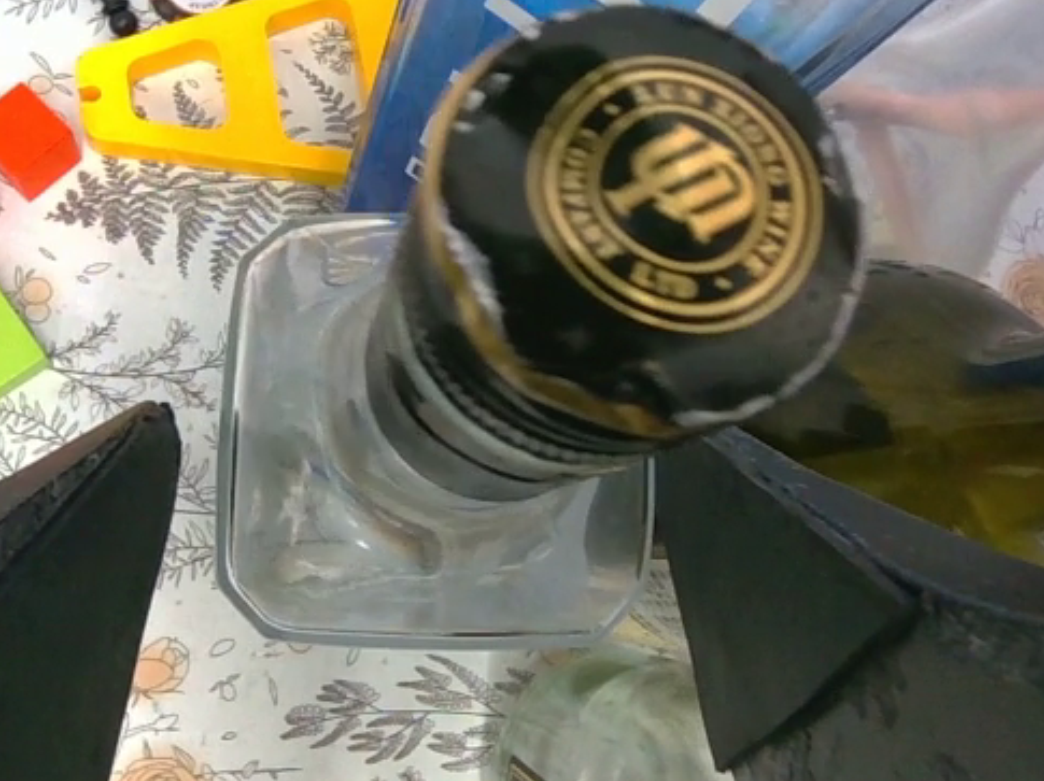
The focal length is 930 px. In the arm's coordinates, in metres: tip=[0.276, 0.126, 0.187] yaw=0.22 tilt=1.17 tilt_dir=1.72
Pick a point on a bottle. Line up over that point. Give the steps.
Bottle: pixel (485, 345)
Going straight down, the gripper lands at: (410, 421)
Error right in the picture ~ -0.008 m (measured parallel to the ground, though from here the point appears right of the landing spot)
Error up in the picture ~ -0.008 m (measured parallel to the ground, though from here the point appears above the landing spot)
Picture right, in the arm's axes = (cos(yaw), sin(yaw)) = (cos(0.22), sin(0.22)) = (0.976, 0.218)
Picture up, in the arm's axes = (-sin(yaw), cos(yaw)) = (-0.218, 0.976)
Move = error right * picture right + error up * picture up = -0.008 * (0.976, 0.218) + (-0.008) * (-0.218, 0.976) = (-0.006, -0.010) m
Goal = tip + move = (0.276, 0.126) + (-0.006, -0.010) = (0.270, 0.116) m
Distance to move = sqrt((-0.006)**2 + (-0.010)**2) = 0.012 m
Lined up before moving (within 0.02 m)? 0.012 < 0.02, so yes
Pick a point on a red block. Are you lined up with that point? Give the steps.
Red block: pixel (22, 136)
Going straight down, the gripper lands at: (410, 421)
Error right in the picture ~ -0.107 m
Error up in the picture ~ 0.120 m
Picture right, in the arm's axes = (cos(yaw), sin(yaw)) = (cos(0.22), sin(0.22)) = (0.976, 0.218)
Picture up, in the arm's axes = (-sin(yaw), cos(yaw)) = (-0.218, 0.976)
Move = error right * picture right + error up * picture up = -0.107 * (0.976, 0.218) + 0.120 * (-0.218, 0.976) = (-0.131, 0.094) m
Goal = tip + move = (0.276, 0.126) + (-0.131, 0.094) = (0.145, 0.220) m
Distance to move = sqrt((-0.131)**2 + 0.094**2) = 0.161 m
Lined up (within 0.02 m)? 0.161 >= 0.02, so no
